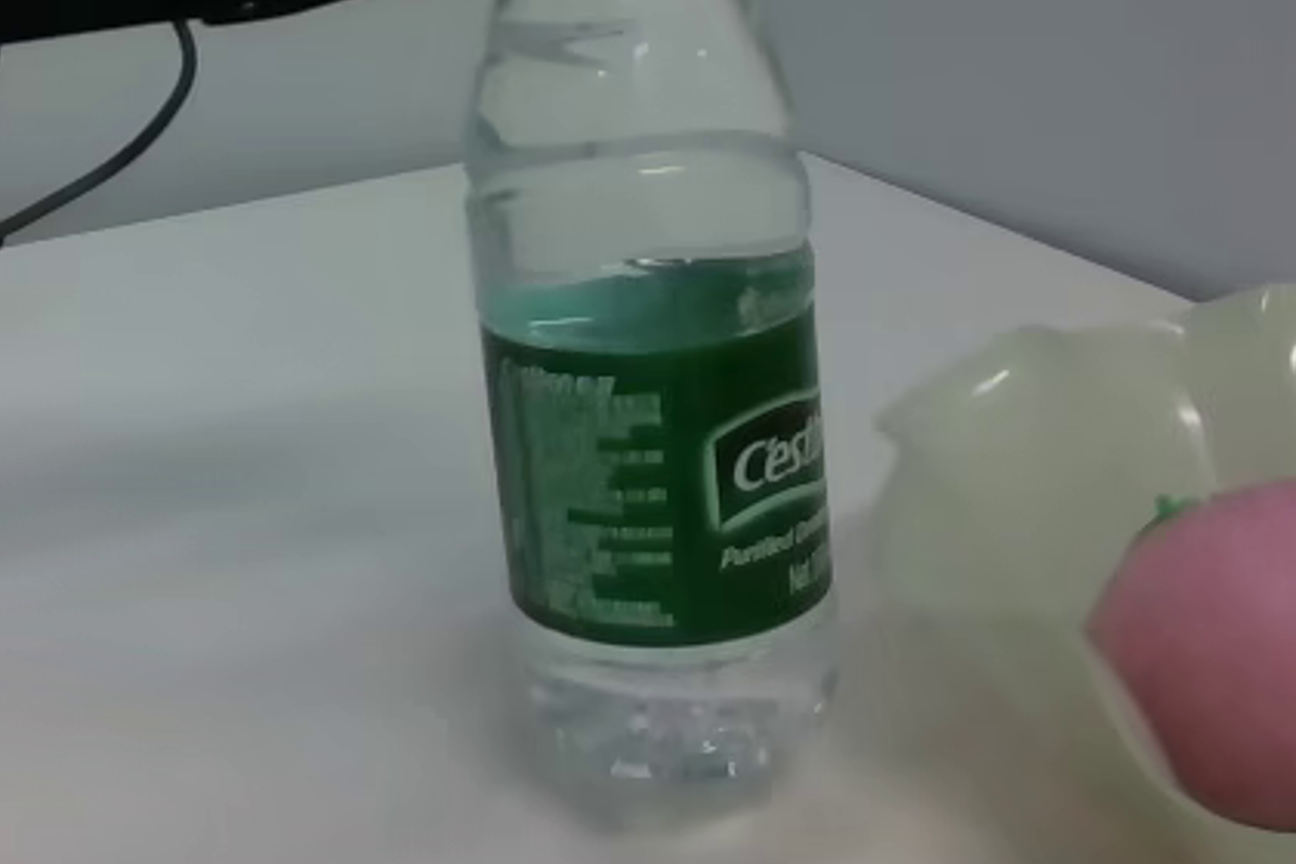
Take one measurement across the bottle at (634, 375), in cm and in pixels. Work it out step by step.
Actual size ≈ 5.6 cm
Edges: (489, 385), (816, 363)
Size in pixels = √((816 − 489)² + (385 − 363)²) = 328 px
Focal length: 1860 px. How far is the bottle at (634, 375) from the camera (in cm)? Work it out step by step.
Distance = focal length × actual size / size in pixels = 1860 × 5.6 / 328 = 31.8 cm
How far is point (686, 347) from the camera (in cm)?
30.8
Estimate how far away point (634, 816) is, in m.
0.343
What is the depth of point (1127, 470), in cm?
41.1
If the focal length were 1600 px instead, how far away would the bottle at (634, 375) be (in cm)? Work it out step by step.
Distance = focal length × actual size / size in pixels = 1600 × 5.6 / 328 = 27.3 cm
